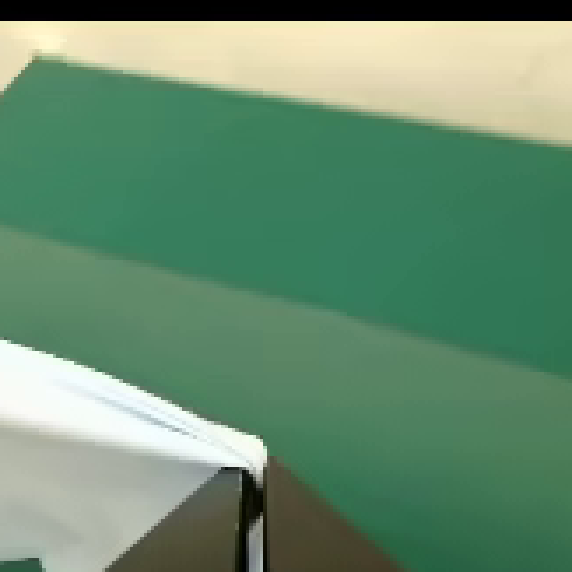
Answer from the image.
Along the viewing direction, how far away is the surface at (x=317, y=566)?
Answer:
11.2 cm
The surface at (x=240, y=489) or the surface at (x=229, y=549): which one is nearer the camera?
Answer:
the surface at (x=229, y=549)
Along the viewing direction, how far away is the surface at (x=328, y=538)?
Answer:
12.3 cm
Tell me the distance from the viewpoint to the surface at (x=278, y=552).
Answer:
12.4 cm
Work out how far the surface at (x=310, y=524) is from the camera's viewpoint.
Answer:
12.9 cm
Based on this photo, what's the distance between the surface at (x=317, y=566) and the surface at (x=240, y=489)?
Answer:
3.4 cm
Checking: how far is the surface at (x=205, y=531) from my camera right now?
Answer:
12.4 cm
